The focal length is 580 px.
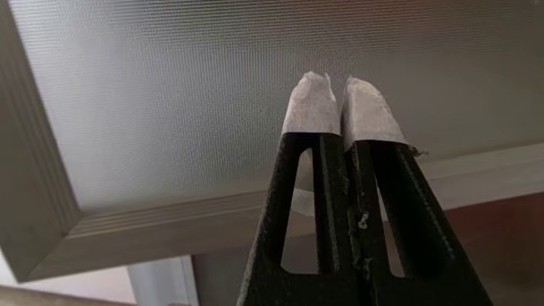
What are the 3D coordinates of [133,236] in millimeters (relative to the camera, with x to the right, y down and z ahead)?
(-57, 34, 242)

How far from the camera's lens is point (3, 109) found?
0.194 m

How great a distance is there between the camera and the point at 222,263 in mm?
602

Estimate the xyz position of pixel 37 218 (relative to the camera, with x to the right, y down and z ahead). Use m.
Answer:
(-0.092, 0.025, 0.231)

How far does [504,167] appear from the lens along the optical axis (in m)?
0.267

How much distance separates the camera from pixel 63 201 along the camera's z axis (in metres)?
0.232

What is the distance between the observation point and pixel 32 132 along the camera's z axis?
20.5 centimetres

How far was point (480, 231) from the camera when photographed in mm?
502

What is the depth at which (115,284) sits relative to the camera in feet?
3.562

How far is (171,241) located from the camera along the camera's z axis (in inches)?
9.78

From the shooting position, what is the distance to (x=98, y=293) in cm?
111.7
